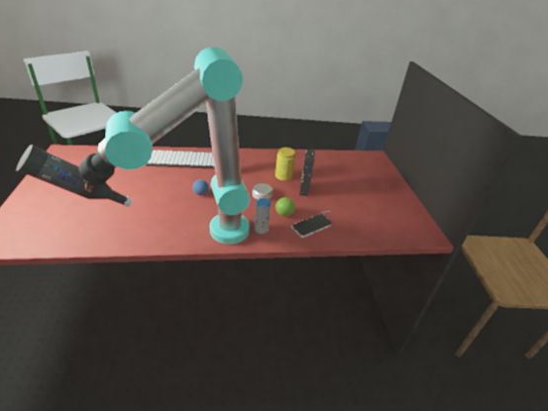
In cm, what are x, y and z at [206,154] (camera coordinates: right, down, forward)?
(-33.0, -25.3, 170.9)

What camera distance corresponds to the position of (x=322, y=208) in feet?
4.815

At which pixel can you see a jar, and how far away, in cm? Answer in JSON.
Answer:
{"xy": [285, 163], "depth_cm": 154.7}

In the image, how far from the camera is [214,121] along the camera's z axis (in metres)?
0.995

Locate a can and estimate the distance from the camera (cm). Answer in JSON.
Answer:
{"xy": [262, 191], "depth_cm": 146.7}

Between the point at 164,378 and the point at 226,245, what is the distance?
80.0cm

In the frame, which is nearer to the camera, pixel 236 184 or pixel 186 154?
pixel 236 184

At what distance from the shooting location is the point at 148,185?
1.494 metres

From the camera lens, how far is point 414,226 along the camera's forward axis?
1.424m

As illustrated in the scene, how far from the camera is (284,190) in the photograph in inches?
60.92

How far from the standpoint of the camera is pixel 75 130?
7.903 ft

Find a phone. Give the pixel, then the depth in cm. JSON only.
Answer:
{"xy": [311, 225], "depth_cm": 136.3}

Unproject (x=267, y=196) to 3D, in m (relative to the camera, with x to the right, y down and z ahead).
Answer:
(-0.030, -0.038, 1.463)

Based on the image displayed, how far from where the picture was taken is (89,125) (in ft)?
8.144

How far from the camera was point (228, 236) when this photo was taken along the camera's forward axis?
4.063 feet

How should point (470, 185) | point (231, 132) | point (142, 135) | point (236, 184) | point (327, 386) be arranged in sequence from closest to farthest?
1. point (142, 135)
2. point (231, 132)
3. point (236, 184)
4. point (470, 185)
5. point (327, 386)

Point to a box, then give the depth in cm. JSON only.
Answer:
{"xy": [307, 172], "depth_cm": 145.3}

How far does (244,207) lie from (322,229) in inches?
13.62

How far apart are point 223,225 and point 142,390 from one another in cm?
89.5

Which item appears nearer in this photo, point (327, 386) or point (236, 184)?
point (236, 184)

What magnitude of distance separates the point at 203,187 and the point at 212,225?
0.718 ft
